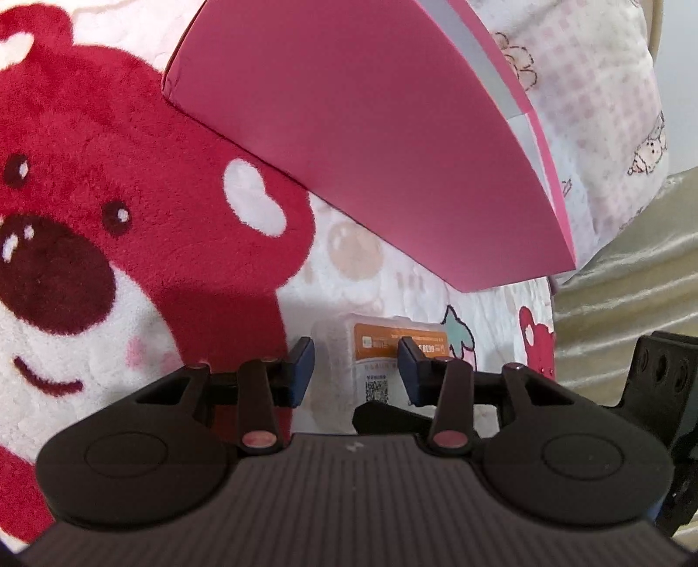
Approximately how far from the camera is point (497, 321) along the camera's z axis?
32.9 centimetres

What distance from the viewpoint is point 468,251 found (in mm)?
214

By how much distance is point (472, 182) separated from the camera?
0.15 meters

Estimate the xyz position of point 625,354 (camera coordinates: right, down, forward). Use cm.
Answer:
(68.4, 20.9, 58.1)

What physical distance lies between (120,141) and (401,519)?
0.15 meters

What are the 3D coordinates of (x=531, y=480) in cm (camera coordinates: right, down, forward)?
(3.3, 3.9, 4.4)

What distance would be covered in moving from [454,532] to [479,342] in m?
0.27

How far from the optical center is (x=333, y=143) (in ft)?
0.47

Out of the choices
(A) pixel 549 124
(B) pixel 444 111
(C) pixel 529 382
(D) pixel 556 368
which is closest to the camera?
(C) pixel 529 382

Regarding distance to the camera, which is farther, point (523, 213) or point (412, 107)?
point (523, 213)

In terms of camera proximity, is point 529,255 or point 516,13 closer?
point 529,255

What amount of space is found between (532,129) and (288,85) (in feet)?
0.96

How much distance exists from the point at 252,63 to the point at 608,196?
552 millimetres

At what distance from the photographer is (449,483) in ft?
0.16

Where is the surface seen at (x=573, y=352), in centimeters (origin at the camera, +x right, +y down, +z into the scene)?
(57.0, 20.9, 68.0)

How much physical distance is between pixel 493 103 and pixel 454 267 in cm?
15.1

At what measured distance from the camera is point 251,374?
92mm

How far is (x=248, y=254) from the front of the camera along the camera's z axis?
14.3 cm

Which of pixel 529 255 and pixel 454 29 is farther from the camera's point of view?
pixel 454 29

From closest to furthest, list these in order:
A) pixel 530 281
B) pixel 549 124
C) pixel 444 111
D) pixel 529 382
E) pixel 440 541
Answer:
pixel 440 541
pixel 529 382
pixel 444 111
pixel 549 124
pixel 530 281

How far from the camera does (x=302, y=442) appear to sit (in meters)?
0.06

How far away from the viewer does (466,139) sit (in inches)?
4.95

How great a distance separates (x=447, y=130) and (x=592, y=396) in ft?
2.73
